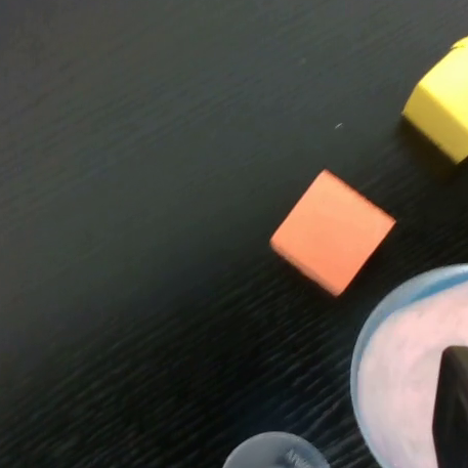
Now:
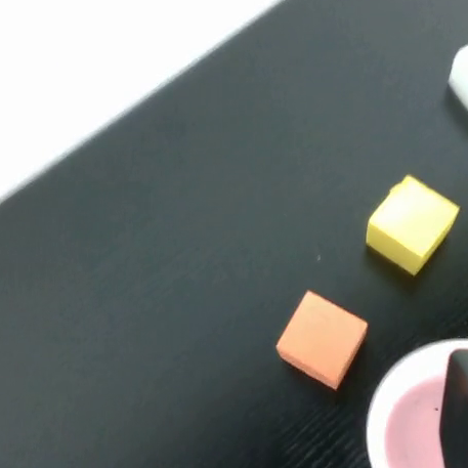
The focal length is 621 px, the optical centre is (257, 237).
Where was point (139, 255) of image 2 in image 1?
[106, 93]
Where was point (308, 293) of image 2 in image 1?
[323, 173]
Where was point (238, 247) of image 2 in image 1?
[235, 98]
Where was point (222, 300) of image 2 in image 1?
[207, 165]
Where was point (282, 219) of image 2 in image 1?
[296, 68]
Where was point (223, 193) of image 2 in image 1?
[224, 22]
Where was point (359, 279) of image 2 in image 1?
[387, 159]
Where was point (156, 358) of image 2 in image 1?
[116, 228]
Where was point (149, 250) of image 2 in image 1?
[118, 87]
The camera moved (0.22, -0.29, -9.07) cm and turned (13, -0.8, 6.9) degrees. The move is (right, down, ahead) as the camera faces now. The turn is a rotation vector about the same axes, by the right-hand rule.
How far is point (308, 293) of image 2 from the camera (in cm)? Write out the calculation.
In image 1: (323, 173)
Lens distortion: small
Without the rotation = (323, 173) rotated by (-13, 0.8, -6.9) degrees = (332, 306)
Disparity in x = 332 - 308 = 24 px
Pixels from centre = 332 - 257 = 75 px
Depth = (focal length × move right - pixels from centre × move ahead) / disparity = (621 × 0.22 - 75 × (-9.07)) / 24 = (136.62 - (-680.25)) / 24 = 816.87 / 24 = 34.0 cm
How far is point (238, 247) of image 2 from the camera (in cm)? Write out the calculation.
In image 1: (235, 98)
Lens distortion: small
Without the rotation = (235, 98) rotated by (-13, 0.8, -6.9) degrees = (236, 244)
Disparity in y = 244 - 247 = -3 px, too small to triangulate
Depth ≈ 42.5 cm
